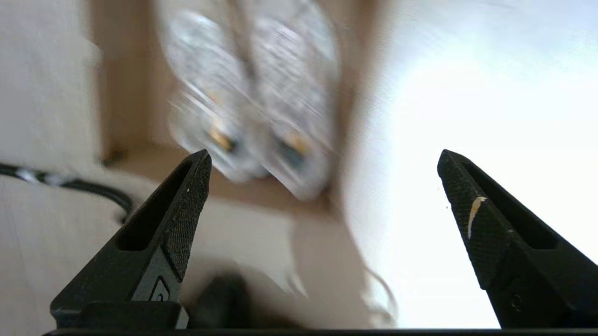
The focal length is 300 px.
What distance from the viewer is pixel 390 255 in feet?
1.86

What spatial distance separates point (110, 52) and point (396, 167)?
17.52 inches

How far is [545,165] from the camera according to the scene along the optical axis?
0.47 metres

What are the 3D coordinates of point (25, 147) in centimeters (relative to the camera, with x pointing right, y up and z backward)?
(-52.1, 4.2, -56.8)

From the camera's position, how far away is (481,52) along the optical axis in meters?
0.42

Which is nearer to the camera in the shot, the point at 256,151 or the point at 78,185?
the point at 256,151

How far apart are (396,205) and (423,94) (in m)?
0.19

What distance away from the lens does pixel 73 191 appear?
1.946 feet

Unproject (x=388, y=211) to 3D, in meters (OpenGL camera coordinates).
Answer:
(0.157, -0.074, -0.532)

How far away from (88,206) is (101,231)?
0.194 ft

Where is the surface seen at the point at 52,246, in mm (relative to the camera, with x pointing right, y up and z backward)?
(-547, -170, -659)

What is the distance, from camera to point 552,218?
0.50 meters

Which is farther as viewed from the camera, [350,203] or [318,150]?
[350,203]

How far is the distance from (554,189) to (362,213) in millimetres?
308

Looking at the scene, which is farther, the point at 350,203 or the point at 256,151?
the point at 350,203

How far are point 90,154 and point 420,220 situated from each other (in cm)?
61.1

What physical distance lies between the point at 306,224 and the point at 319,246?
0.180 feet

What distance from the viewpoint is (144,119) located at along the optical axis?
480mm

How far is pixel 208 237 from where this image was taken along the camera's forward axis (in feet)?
1.93

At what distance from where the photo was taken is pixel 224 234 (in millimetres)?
581

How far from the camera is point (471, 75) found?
43.2cm
